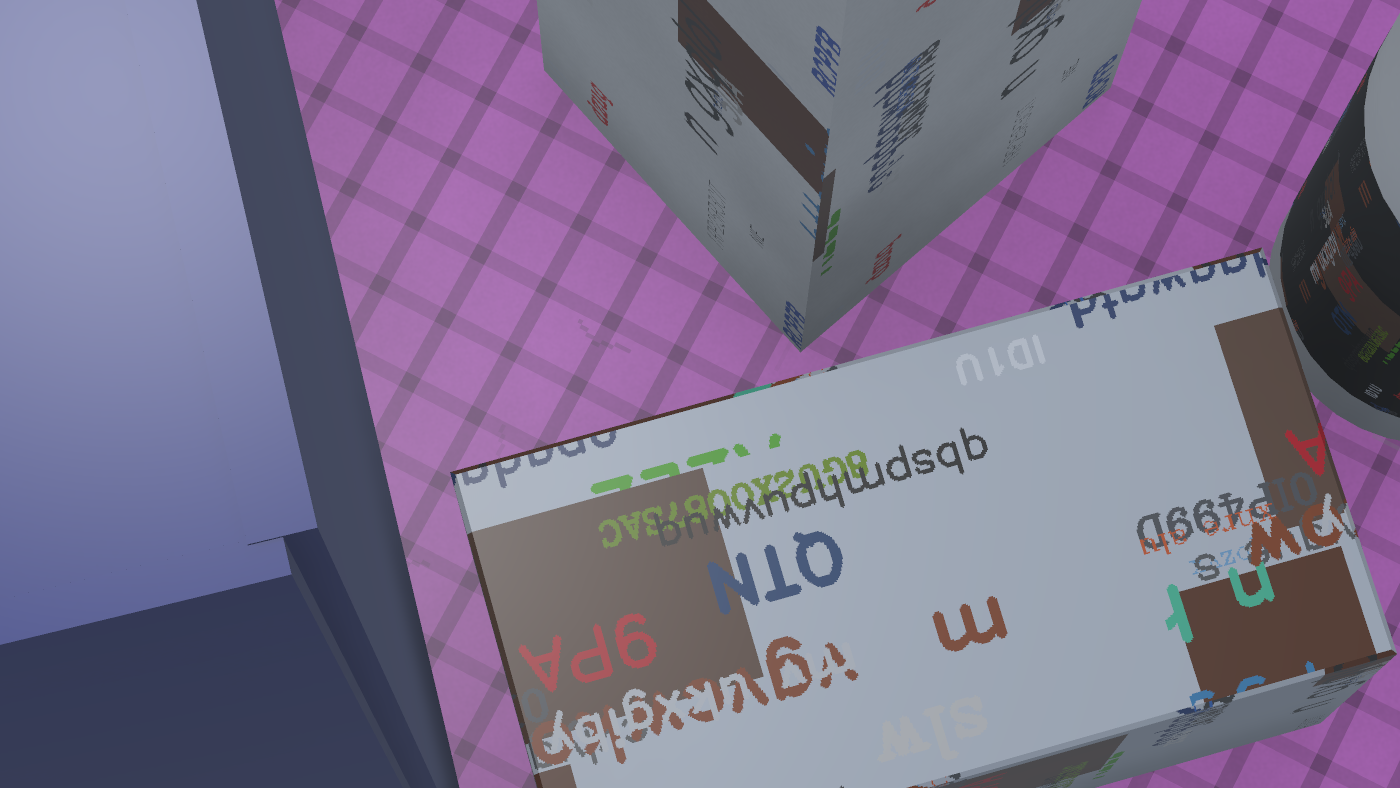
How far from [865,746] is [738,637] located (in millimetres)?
25

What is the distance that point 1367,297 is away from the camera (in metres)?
0.604

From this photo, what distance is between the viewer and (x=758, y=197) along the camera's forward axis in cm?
60.5

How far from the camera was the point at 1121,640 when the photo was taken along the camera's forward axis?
57.9 centimetres

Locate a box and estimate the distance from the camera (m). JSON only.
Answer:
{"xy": [943, 560], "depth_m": 0.582}

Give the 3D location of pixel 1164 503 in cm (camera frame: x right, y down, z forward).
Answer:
(7.1, 1.7, 58.4)

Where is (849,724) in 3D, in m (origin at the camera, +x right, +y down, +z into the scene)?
(0.022, 0.050, 0.576)

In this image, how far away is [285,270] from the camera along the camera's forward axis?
1.365ft

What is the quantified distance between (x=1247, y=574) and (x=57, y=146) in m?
0.275

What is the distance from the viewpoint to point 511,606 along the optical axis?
0.579 meters

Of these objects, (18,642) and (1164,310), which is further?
(1164,310)

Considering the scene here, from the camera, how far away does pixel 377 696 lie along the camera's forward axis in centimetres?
43.5

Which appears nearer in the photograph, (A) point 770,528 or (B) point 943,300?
(A) point 770,528

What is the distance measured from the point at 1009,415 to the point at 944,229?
8.7 centimetres

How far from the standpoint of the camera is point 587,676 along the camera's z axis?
0.577 m

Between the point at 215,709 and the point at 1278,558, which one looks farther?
the point at 1278,558

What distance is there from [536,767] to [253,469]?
0.773ft

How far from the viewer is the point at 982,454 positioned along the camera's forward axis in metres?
0.585
